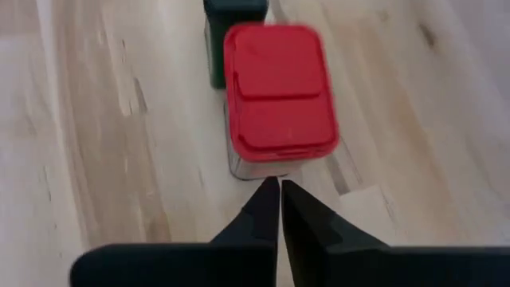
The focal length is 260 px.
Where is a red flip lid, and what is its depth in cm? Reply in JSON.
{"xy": [284, 127], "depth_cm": 10.9}
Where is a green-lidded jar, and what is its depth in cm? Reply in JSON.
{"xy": [227, 12], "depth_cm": 11.9}
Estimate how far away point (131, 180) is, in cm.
17.3
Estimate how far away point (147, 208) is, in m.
0.170
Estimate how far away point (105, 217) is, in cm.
16.6
